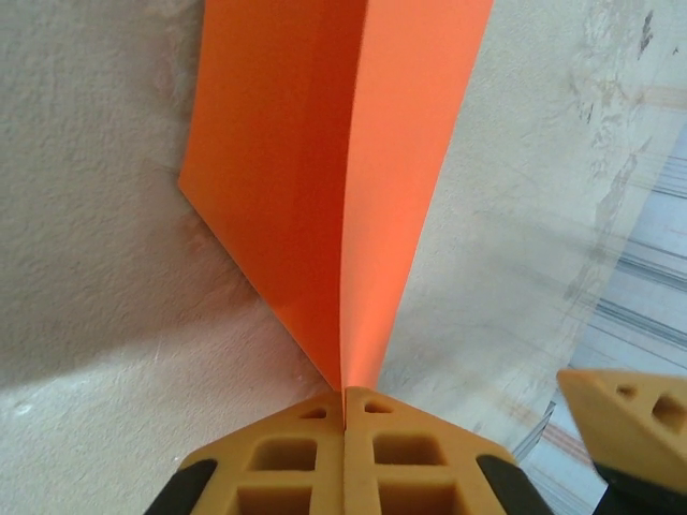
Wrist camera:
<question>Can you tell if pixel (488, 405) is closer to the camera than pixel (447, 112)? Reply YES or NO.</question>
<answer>NO</answer>
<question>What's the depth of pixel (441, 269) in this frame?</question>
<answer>18.6 cm</answer>
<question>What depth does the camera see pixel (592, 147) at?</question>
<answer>27.5 cm</answer>
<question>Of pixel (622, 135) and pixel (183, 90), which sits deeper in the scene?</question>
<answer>pixel (622, 135)</answer>
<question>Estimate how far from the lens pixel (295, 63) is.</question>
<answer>6.4 cm</answer>
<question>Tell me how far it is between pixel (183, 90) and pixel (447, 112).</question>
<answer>9.2 cm</answer>
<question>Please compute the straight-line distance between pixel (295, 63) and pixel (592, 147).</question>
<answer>27.7 cm</answer>
